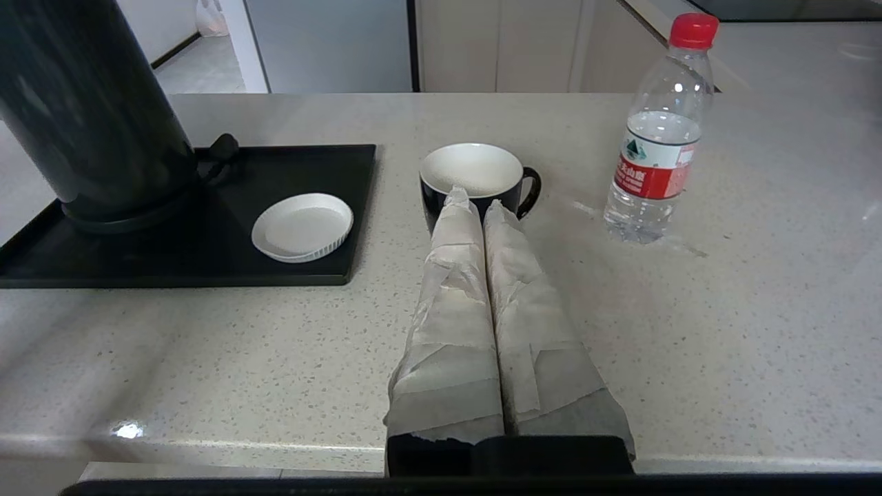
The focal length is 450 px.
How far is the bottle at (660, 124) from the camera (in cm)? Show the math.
Real size ≈ 6.1 cm
Edges: (629, 115), (700, 137)
Size in the image = √((700 − 629)² + (137 − 115)²) = 74 px
Depth = focal length × real size / size in the image = 450 × 6.1 / 74 = 37.1 cm
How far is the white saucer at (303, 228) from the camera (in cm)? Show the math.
Real size ≈ 10.2 cm
Edges: (252, 241), (352, 216)
Size in the image = √((352 − 252)² + (241 − 216)²) = 103 px
Depth = focal length × real size / size in the image = 450 × 10.2 / 103 = 44.6 cm
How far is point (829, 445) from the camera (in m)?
0.303
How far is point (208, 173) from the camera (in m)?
0.534
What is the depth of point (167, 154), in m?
0.476
